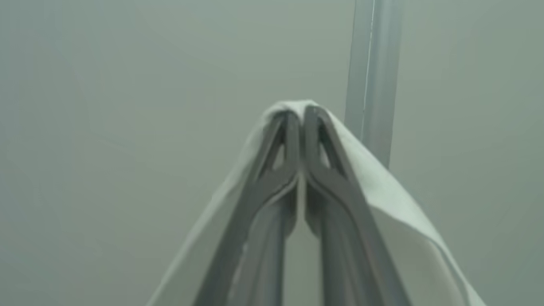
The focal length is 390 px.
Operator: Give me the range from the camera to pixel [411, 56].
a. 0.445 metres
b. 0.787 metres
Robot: a. 0.445 metres
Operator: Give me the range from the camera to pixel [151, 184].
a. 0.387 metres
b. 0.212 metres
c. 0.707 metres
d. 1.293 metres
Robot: a. 0.387 metres
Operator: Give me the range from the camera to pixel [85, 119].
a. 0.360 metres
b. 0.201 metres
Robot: a. 0.360 metres
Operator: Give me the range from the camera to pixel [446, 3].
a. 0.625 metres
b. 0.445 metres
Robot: b. 0.445 metres
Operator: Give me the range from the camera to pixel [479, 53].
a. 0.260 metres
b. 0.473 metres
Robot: b. 0.473 metres
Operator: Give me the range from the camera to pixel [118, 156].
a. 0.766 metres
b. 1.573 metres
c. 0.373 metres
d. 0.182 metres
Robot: c. 0.373 metres
